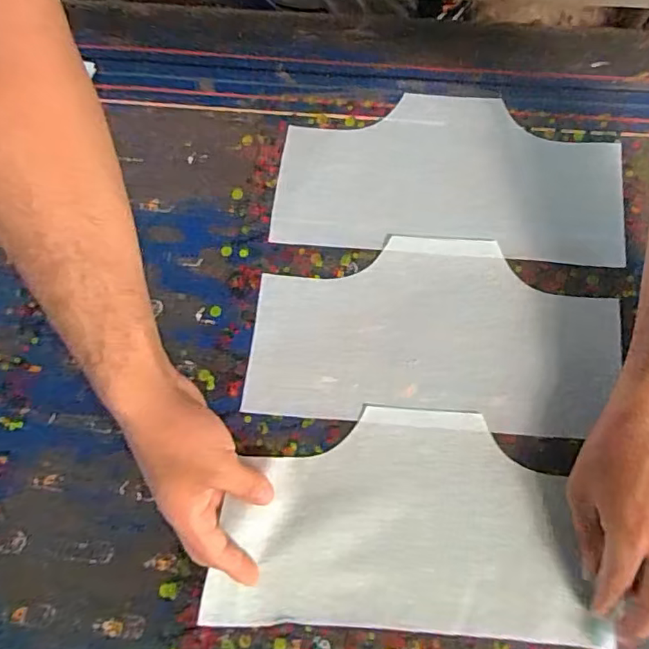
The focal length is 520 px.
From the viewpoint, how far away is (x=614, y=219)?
0.425 m

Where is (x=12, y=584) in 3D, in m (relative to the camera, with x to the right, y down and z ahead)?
(-0.241, 0.202, 0.514)

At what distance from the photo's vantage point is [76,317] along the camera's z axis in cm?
36.1

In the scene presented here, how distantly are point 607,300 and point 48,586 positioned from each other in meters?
0.518

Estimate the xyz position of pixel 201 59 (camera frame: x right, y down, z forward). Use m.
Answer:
(-0.125, -0.279, 0.540)

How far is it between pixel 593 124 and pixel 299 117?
288 millimetres

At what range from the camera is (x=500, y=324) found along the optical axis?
0.445m

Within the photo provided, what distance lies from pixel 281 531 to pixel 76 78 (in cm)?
35.9

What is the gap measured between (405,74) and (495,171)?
143 mm

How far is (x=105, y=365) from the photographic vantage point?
373mm

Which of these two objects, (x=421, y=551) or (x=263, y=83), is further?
(x=263, y=83)

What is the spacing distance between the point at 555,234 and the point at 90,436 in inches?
17.61

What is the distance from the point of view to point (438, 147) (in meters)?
0.480

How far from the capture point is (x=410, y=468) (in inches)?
18.01

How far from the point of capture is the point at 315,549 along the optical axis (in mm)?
461

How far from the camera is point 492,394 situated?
441mm

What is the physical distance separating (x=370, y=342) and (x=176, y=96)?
31.3 centimetres

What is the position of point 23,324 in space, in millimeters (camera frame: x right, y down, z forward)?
(-264, -8, 538)

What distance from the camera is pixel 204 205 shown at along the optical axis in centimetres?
51.4

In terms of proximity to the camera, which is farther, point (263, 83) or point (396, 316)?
point (263, 83)
